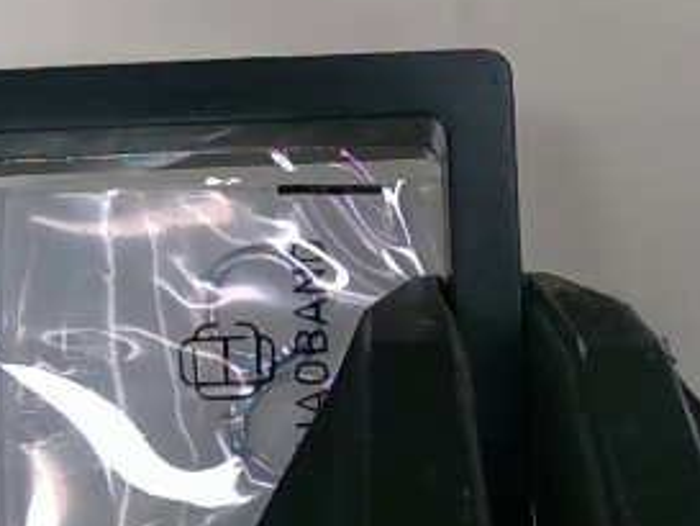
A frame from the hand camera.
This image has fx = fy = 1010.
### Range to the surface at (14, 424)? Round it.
10 centimetres.

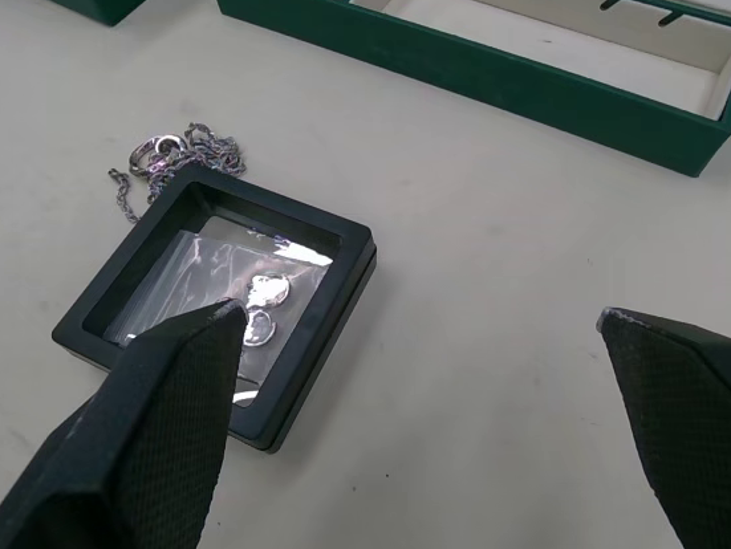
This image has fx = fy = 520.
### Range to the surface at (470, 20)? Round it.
21 centimetres.

